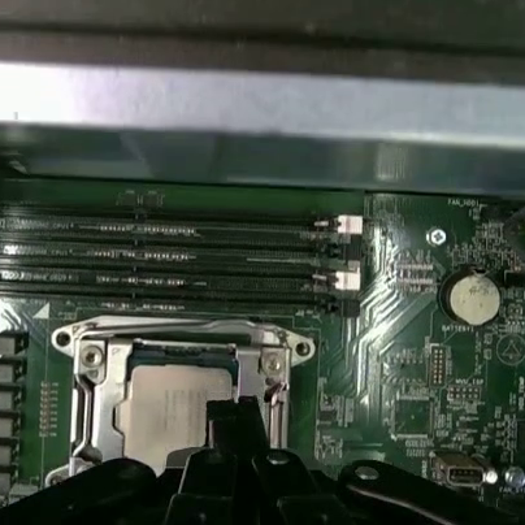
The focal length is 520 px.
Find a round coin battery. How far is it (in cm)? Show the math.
Position in the image: (469, 295)
Opposite edges: (440, 287), (500, 307)
Apparent size = √((500 - 440)² + (307 - 287)²) = 63 px
Actual size ≈ 2.4 cm
Depth = focal length × actual size / apparent size = 520 × 2.4 / 63 = 19.8 cm
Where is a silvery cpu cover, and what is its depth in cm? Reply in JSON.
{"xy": [111, 406], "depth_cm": 19.5}
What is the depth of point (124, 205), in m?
0.20
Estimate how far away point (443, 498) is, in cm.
10.0
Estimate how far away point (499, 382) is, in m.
0.20
